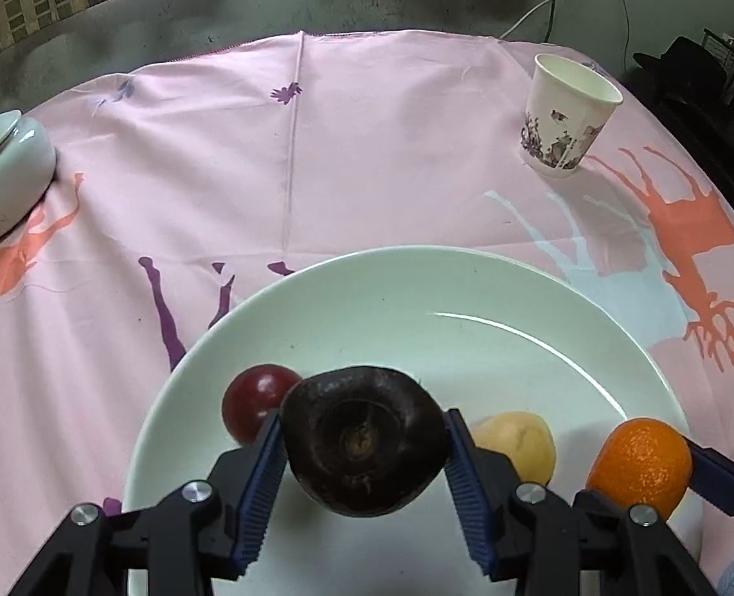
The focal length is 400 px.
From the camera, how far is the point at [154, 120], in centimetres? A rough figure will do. 31 centimetres, roughly.
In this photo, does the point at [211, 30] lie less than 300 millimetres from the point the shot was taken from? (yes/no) No
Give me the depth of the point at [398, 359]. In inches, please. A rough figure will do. I'd estimate 7 inches.
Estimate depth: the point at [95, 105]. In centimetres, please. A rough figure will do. The camera is 35 centimetres from the point at [95, 105].
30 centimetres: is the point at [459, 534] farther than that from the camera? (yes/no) No
